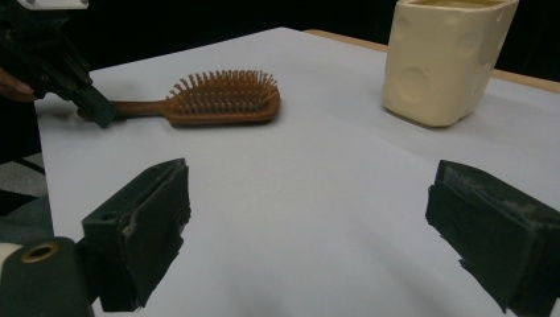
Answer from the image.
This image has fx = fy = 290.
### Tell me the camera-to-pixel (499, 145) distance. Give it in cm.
~26.1 centimeters

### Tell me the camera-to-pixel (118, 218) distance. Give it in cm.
~6.0 centimeters

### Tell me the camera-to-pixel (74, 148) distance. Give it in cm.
~29.8 centimeters

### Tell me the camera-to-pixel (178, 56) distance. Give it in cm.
~53.7 centimeters

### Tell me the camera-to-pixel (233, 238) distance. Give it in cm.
~19.5 centimeters

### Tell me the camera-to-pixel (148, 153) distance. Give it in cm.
~28.2 centimeters

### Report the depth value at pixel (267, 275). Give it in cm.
~17.2 centimeters

